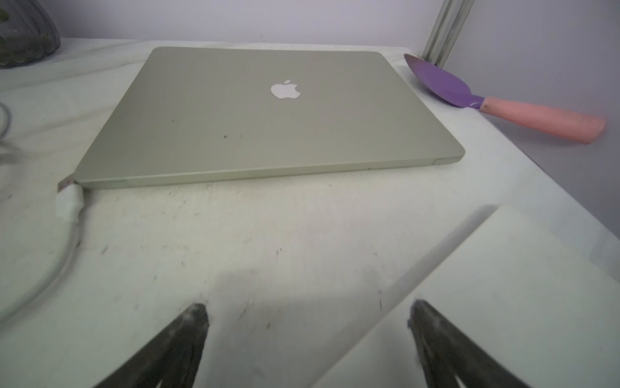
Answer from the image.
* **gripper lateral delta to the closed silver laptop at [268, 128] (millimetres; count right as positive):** -35
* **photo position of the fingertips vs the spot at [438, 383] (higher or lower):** higher
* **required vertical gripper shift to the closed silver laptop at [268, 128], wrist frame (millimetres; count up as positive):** +48
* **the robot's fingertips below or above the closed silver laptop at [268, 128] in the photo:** below
